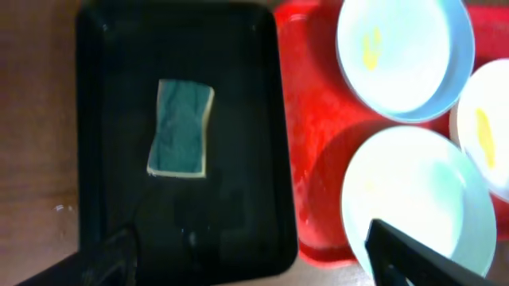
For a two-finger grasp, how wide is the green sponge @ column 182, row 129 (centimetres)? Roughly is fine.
5 cm.
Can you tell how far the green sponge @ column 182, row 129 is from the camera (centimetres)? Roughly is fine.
25 cm.
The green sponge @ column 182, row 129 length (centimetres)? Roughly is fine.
9 cm.
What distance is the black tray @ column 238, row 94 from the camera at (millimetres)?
288 mm.
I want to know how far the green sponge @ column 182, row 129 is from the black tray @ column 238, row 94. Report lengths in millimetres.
77 mm.
